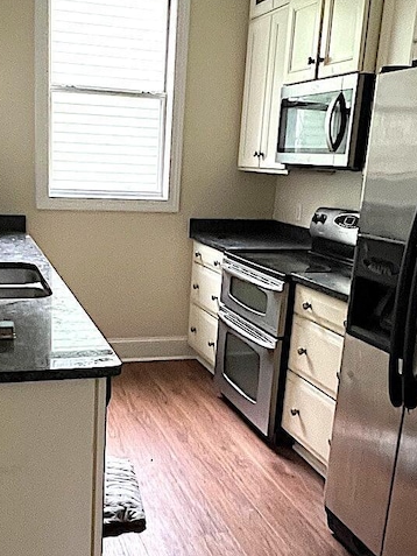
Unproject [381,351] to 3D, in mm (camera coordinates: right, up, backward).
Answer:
(576, -249, -2138)

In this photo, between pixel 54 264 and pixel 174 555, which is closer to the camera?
pixel 174 555

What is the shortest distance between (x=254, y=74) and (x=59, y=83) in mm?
1221

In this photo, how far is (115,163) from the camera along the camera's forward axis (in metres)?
4.18

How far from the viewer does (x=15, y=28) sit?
3.72 meters

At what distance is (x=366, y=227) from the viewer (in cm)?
223

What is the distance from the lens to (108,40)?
4.02 meters

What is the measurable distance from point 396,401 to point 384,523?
0.46 metres

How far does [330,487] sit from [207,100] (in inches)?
107

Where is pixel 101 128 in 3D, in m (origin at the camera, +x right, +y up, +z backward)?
(-0.70, 0.96, -4.10)

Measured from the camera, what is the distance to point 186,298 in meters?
4.46

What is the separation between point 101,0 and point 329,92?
1.69 metres

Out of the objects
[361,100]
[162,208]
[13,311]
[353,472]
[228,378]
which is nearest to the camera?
[13,311]

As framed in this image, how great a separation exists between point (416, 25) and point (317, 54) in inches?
44.3

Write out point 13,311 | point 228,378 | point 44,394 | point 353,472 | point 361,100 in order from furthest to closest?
1. point 228,378
2. point 361,100
3. point 353,472
4. point 13,311
5. point 44,394

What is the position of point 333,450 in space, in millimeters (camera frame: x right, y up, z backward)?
(481, -668, -2423)

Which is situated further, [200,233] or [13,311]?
[200,233]

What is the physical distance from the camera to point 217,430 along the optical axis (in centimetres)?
335

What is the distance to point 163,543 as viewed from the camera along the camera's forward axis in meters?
2.30

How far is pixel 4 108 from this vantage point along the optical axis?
3788 mm

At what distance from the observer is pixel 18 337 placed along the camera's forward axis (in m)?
1.67

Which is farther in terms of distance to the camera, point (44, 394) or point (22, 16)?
point (22, 16)

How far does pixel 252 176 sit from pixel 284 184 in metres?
0.23
